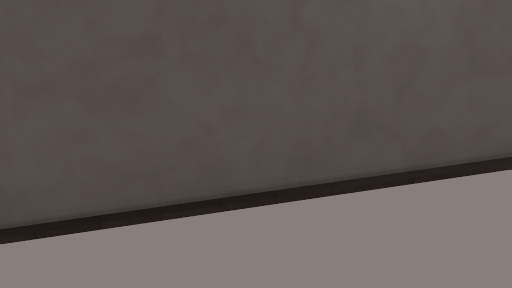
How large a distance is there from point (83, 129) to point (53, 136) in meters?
0.235

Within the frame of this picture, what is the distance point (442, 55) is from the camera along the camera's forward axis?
173.4 centimetres

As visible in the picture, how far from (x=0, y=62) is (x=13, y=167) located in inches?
31.92

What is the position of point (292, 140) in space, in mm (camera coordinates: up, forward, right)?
(31, 1691, 318)

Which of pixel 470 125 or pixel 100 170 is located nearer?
pixel 100 170

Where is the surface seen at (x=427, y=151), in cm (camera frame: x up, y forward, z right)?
(-6.9, 179.2, 158.4)

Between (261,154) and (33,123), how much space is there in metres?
1.824

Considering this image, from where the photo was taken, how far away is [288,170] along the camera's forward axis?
5.606ft

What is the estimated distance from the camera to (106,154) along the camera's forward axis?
5.204 ft

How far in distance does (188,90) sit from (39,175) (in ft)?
4.508

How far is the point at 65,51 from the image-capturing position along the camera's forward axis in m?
1.507

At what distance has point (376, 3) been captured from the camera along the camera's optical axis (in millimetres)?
1656

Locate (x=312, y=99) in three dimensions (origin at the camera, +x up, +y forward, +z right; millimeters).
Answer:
(385, 1677, 488)

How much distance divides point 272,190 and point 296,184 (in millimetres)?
220

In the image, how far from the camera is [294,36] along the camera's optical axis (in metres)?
1.626

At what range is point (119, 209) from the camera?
1627 millimetres

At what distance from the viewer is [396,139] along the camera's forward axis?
1761 mm

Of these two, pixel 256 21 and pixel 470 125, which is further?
pixel 470 125

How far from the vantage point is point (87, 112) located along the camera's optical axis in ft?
5.091

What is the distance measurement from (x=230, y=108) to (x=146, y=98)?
2.235 feet

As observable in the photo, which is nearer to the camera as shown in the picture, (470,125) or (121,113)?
(121,113)
